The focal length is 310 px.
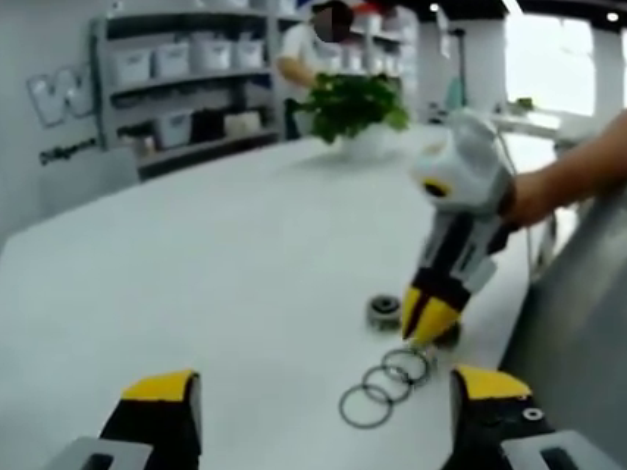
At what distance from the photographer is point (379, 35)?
3.18m

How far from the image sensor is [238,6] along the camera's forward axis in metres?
1.99

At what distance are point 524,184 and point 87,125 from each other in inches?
108.15

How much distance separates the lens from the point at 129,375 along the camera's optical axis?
0.27 metres

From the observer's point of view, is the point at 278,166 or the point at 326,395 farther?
the point at 278,166

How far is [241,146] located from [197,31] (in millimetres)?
1204

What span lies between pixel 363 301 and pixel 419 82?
5.23 meters

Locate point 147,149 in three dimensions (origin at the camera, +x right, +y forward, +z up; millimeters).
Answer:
(-1206, 1982, 617)

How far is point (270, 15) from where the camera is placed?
2.13m

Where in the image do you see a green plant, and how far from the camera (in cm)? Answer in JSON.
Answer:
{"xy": [351, 103], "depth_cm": 87.0}

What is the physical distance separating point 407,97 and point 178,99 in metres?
3.17

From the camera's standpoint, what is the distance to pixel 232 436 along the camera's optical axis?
211mm

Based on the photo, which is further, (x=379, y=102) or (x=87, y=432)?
(x=379, y=102)

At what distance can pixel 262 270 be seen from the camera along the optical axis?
445 millimetres

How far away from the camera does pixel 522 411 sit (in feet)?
0.22

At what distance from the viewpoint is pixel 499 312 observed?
0.31 metres

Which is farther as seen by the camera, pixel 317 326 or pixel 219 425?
pixel 317 326

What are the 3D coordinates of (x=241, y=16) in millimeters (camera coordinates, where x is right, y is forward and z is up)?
(-597, 2056, 1776)
